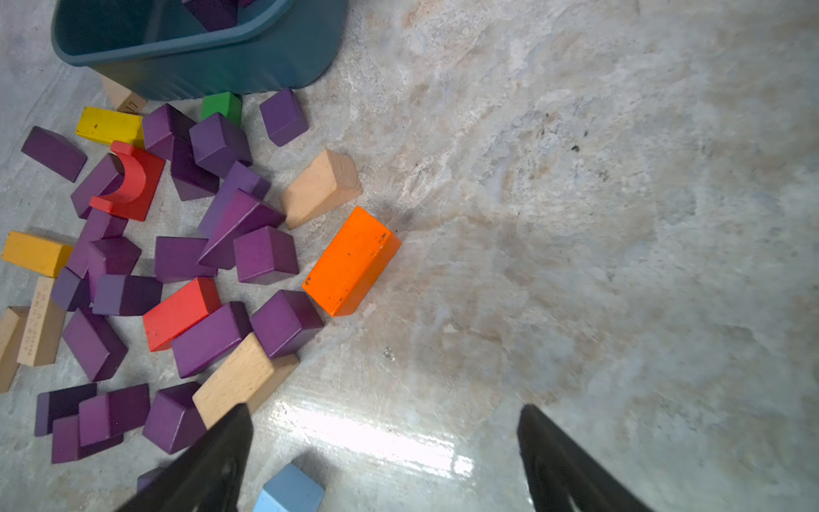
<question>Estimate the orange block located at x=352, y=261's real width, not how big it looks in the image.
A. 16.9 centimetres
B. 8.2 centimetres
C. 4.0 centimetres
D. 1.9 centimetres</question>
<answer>C</answer>
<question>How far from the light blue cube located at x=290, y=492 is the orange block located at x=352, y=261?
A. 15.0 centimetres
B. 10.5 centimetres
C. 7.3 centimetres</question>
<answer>A</answer>
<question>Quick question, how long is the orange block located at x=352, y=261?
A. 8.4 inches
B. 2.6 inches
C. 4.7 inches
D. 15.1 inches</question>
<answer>B</answer>
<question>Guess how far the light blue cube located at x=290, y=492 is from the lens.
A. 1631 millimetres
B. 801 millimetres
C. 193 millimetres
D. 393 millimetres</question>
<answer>C</answer>
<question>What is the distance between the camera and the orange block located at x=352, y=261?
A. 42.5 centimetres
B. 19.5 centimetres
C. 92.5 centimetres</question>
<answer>B</answer>
